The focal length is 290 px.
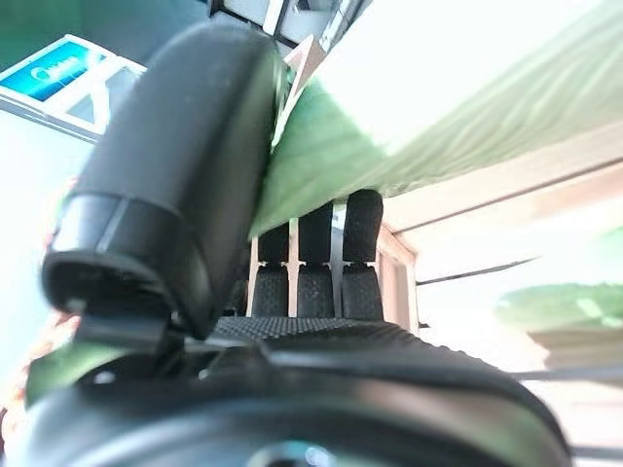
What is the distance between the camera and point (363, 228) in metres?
0.116

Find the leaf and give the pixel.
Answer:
[438,107]
